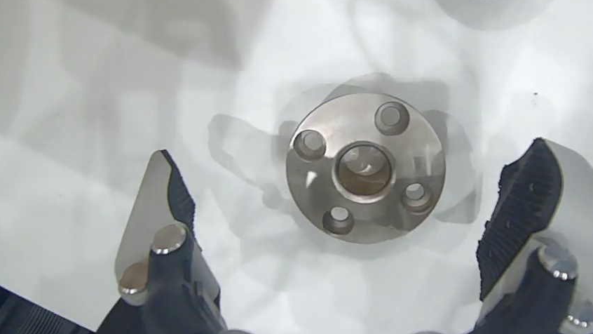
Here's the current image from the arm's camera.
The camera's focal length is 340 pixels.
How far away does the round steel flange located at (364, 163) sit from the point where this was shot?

Roughly 11.5 cm.

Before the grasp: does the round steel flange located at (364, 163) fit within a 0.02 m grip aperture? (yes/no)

No

